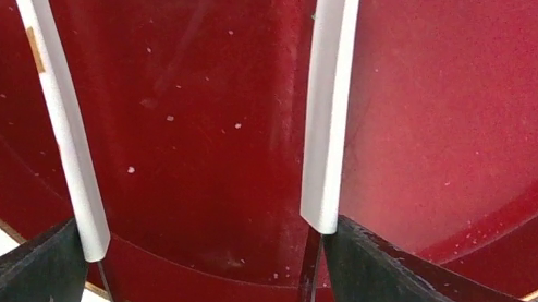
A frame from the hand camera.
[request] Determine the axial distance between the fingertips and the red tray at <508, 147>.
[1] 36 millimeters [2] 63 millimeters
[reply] [1]
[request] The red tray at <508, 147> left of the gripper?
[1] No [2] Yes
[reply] [1]
